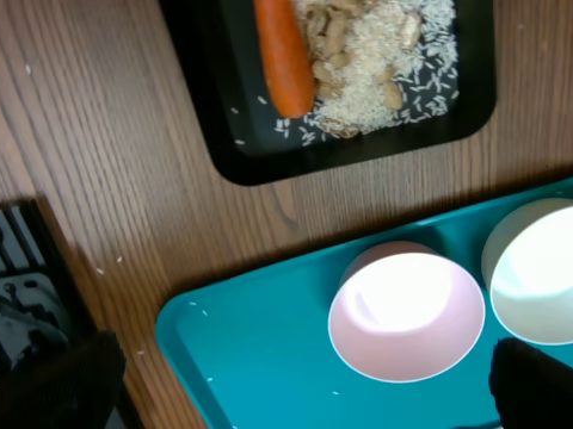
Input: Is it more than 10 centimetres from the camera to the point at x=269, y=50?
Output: yes
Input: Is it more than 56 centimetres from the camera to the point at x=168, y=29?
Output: no
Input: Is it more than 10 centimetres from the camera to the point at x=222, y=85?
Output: yes
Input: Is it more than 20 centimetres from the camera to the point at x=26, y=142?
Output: yes
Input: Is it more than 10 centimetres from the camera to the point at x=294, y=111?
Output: yes
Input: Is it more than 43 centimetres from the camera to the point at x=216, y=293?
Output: no
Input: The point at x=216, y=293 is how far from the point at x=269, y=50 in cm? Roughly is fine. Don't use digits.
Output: twenty centimetres
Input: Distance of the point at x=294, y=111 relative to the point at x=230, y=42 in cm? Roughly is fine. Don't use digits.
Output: six centimetres
